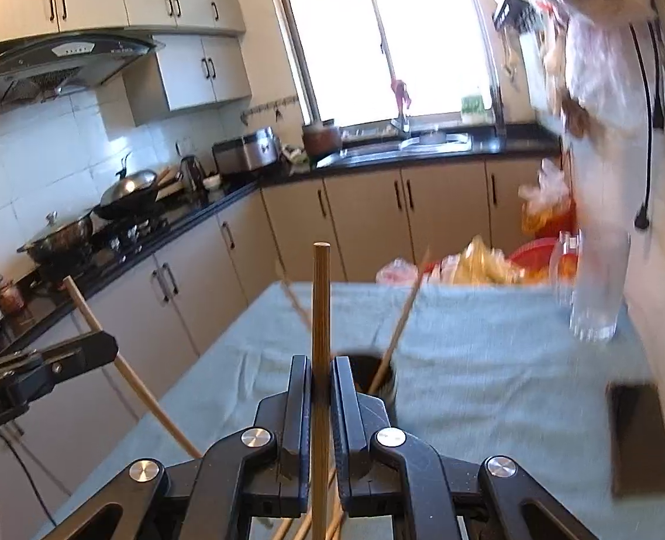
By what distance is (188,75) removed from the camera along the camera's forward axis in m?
1.572

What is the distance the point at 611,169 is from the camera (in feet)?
2.211

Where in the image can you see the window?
(379,21)

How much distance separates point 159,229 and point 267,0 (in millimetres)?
1586

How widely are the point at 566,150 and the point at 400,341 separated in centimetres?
111.0

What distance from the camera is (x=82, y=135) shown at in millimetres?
1312

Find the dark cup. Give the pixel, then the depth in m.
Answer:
(362, 363), 0.373 m

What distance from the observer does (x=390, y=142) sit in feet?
6.195

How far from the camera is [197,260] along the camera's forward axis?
4.523 feet

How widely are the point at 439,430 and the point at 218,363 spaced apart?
1.211ft

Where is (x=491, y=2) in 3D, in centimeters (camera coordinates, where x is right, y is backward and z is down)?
(85.2, -135.7, -139.4)

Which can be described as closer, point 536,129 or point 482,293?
point 482,293

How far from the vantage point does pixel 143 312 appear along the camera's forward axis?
44.14 inches

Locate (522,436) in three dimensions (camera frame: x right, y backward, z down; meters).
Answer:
(0.212, -0.326, 0.182)

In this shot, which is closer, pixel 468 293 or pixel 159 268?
pixel 468 293

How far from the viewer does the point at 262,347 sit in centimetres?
58.2

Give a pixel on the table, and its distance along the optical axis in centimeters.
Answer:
[496, 367], 43.2 centimeters

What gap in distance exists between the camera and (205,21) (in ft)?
5.030

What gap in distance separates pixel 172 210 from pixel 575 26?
1.679 metres

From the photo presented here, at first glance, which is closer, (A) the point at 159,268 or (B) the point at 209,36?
(A) the point at 159,268
